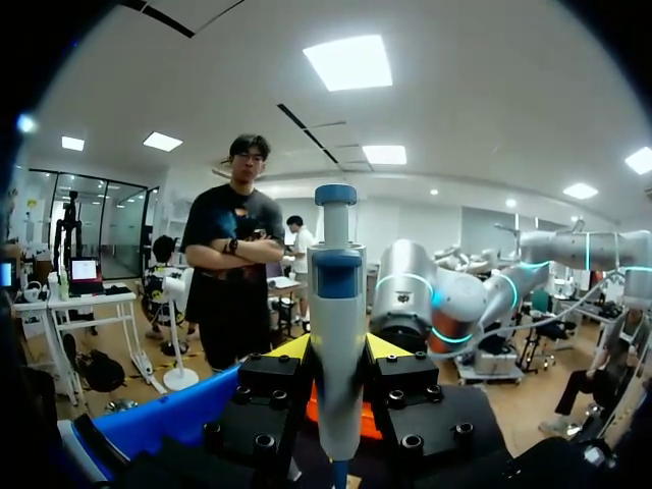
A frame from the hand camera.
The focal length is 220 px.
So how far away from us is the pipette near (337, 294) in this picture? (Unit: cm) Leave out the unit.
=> 8.9
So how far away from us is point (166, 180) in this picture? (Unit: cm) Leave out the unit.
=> 326.5
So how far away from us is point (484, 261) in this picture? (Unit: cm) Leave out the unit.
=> 139.9
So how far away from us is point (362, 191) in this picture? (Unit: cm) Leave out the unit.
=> 478.7
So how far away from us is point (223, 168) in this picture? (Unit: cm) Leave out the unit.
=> 376.3
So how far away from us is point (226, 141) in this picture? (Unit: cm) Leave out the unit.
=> 262.3
